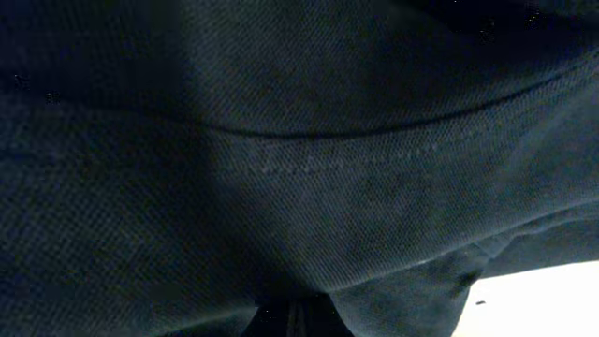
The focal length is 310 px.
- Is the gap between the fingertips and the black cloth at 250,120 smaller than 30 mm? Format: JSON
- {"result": false}
